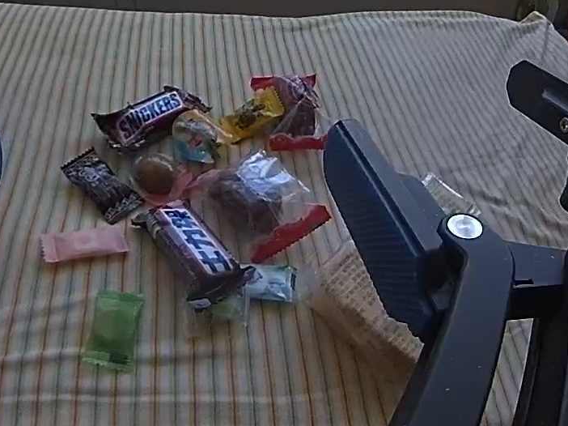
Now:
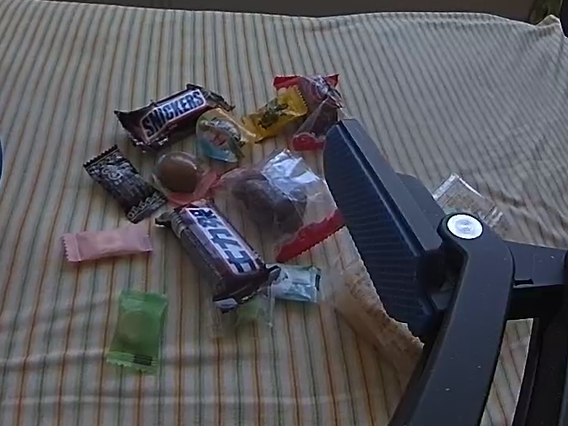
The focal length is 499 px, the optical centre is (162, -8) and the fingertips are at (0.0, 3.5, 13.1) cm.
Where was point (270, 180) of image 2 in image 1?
[245, 180]
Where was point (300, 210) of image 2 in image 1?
[275, 210]
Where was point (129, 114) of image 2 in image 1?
[106, 117]
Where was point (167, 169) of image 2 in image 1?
[144, 171]
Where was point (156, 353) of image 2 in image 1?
[132, 352]
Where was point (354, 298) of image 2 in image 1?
[329, 297]
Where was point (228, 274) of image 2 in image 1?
[202, 274]
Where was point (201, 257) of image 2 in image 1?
[176, 258]
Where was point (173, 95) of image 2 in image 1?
[150, 97]
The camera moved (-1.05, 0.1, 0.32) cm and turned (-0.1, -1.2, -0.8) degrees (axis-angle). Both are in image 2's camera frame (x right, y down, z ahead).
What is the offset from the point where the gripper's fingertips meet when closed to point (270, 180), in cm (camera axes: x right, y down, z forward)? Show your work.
Same point in image 1: (245, 180)
Lens distortion: too large to triangulate
Estimated depth ~ 27.4 cm
Right of the camera ~ 6.4 cm
Down from the camera ~ 11.1 cm
Offset = (right, down, depth) - fingertips = (6.4, 11.1, 27.4) - (0.0, 3.5, 13.1) = (6.4, 7.6, 14.3) cm
Between the fingers? no
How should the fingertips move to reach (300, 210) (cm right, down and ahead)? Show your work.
Same point in image 1: (275, 210)
Lens distortion: too large to triangulate
Estimated depth ~ 25.7 cm
Right of the camera ~ 7.9 cm
Down from the camera ~ 12.4 cm
Offset = (right, down, depth) - fingertips = (7.9, 12.4, 25.7) - (0.0, 3.5, 13.1) = (7.9, 8.9, 12.6) cm
Between the fingers? no
